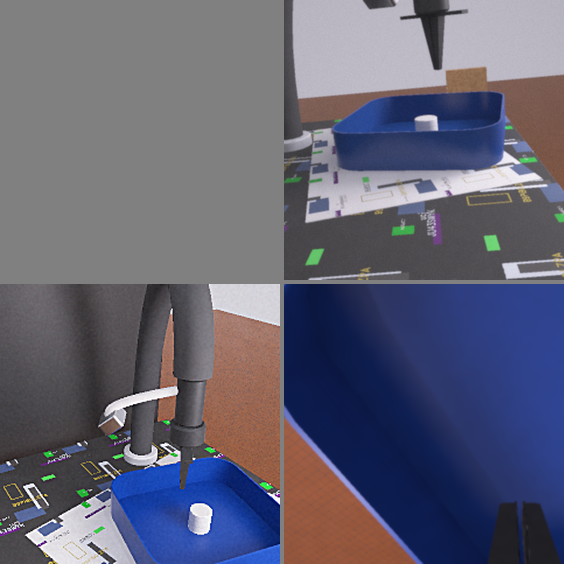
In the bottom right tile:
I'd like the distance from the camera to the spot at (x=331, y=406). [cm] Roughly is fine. 29 cm.
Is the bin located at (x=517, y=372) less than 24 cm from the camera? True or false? False.
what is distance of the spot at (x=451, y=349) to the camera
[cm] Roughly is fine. 29 cm.
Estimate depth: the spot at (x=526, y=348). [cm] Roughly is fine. 29 cm.
